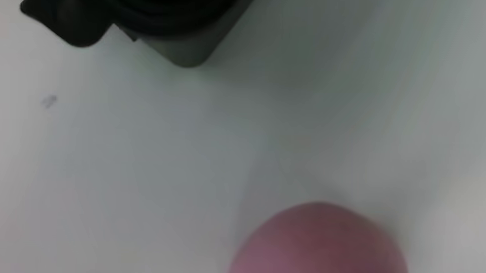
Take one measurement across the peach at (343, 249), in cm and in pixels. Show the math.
True size: about 5.4 cm
Edge pixels: (240, 249), (399, 249)
Size in the image = 399 - 240 = 159 px
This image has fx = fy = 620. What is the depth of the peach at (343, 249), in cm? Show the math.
Distance from the camera = focal length * true size / size in the image = 620 * 5.4 / 159 = 21.1 cm
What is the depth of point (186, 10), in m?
0.136
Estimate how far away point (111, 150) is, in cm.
23.4
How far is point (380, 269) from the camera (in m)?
0.205
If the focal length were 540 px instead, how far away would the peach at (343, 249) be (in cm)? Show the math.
Distance from the camera = focal length * true size / size in the image = 540 * 5.4 / 159 = 18.3 cm
